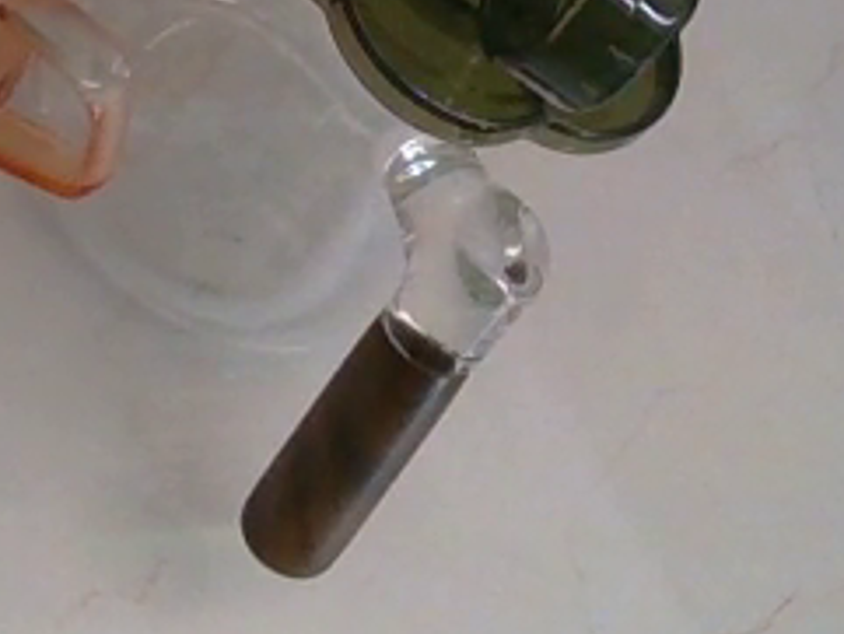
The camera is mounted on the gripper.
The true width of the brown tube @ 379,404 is 2.1 cm.
